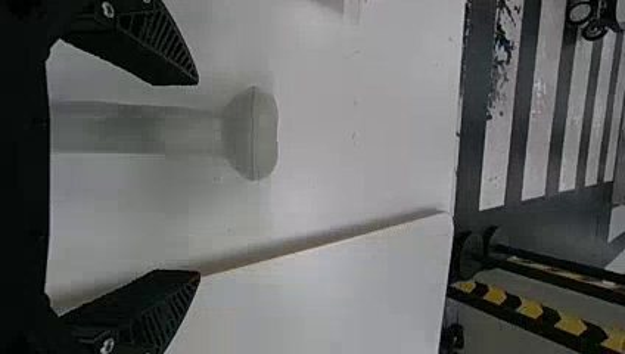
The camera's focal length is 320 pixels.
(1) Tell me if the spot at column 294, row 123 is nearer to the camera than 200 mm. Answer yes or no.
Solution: no
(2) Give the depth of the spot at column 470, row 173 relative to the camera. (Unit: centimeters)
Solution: about 206.2 cm
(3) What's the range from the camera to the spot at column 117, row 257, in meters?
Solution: about 0.228 m
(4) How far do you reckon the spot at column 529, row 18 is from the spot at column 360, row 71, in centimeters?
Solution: about 274.2 cm
